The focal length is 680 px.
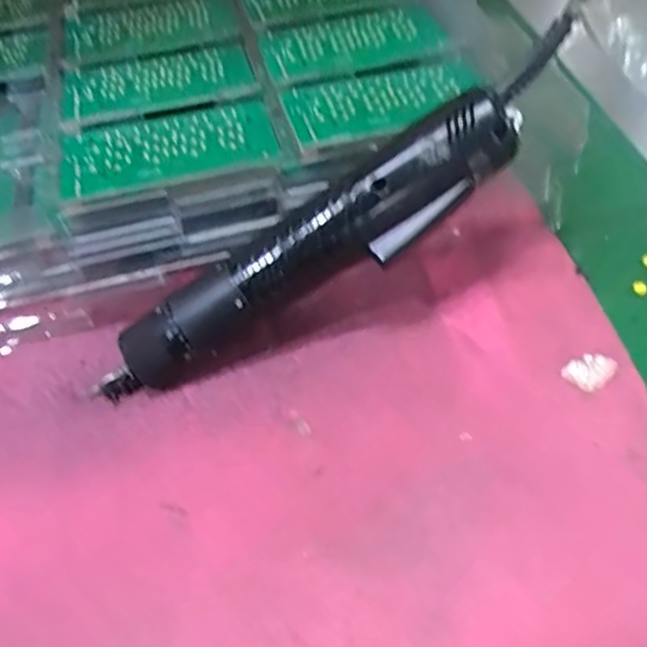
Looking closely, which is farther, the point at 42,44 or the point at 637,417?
the point at 42,44

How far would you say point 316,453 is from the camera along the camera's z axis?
29.4cm

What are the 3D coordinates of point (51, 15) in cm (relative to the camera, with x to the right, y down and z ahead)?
(-18.1, -20.4, 45.4)

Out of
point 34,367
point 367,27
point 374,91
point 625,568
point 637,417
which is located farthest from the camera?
point 367,27

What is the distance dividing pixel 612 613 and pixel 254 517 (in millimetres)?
138

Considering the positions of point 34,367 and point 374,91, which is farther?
point 374,91

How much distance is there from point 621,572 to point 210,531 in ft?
0.517

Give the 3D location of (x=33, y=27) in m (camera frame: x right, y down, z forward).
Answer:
(-0.194, -0.198, 0.456)

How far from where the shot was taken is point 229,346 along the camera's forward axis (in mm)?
320

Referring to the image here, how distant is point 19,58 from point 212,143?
16.7 cm

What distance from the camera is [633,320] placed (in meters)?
0.335

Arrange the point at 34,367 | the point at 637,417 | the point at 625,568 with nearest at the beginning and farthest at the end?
the point at 625,568 → the point at 637,417 → the point at 34,367

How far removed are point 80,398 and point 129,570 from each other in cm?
8.7

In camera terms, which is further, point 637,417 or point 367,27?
point 367,27

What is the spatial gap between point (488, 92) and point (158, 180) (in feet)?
0.513

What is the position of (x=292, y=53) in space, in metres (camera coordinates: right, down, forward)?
(-0.018, -0.155, 0.393)

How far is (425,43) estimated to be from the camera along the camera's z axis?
1.284 ft

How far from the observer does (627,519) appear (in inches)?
10.34

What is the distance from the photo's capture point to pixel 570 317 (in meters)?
0.324

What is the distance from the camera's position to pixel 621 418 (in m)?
0.292

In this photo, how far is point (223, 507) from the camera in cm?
28.2

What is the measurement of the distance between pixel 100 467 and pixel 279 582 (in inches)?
3.73

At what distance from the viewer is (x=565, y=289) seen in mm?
336
